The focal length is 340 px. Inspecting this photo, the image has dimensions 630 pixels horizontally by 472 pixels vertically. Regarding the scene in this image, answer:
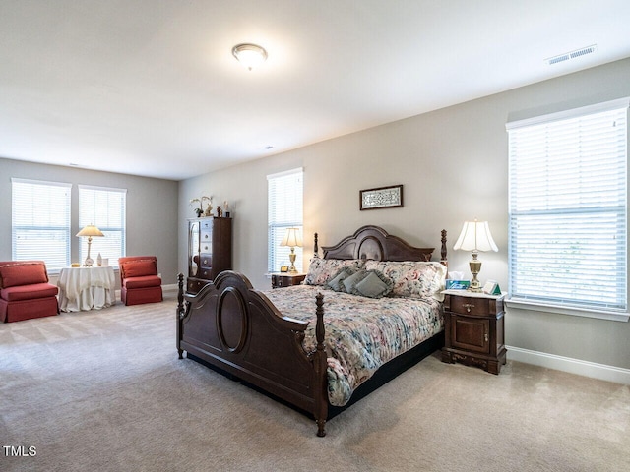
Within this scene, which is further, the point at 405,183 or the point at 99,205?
the point at 99,205

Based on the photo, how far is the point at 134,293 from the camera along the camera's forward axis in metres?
6.41

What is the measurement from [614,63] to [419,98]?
1.67 meters

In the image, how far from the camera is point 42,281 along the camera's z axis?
5.85m

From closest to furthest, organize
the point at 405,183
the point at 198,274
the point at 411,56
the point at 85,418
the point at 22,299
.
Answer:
the point at 85,418 → the point at 411,56 → the point at 405,183 → the point at 22,299 → the point at 198,274

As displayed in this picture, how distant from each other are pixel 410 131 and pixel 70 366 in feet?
15.0

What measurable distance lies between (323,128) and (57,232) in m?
5.74

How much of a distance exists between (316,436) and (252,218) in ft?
15.5

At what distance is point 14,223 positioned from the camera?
243 inches

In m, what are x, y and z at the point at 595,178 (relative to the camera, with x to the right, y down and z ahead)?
(2.56, -0.53, 3.06)

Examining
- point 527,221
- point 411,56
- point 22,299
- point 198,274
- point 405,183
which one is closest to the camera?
point 411,56

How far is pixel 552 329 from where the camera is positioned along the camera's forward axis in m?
3.26

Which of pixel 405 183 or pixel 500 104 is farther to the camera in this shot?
pixel 405 183

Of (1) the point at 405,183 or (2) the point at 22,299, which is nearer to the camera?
(1) the point at 405,183

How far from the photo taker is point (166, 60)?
9.39 feet

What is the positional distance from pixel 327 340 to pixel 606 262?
8.76ft

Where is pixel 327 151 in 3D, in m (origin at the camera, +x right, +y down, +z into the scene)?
(0.19, -1.30, 5.19)

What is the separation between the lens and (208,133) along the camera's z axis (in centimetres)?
478

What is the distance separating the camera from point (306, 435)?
2141 millimetres

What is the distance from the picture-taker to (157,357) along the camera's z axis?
3574 millimetres

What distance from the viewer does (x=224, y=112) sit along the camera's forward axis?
403cm

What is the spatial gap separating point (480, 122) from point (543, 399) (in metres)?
2.75

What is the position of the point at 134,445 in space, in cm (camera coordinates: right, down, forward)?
(-110, 128, 204)
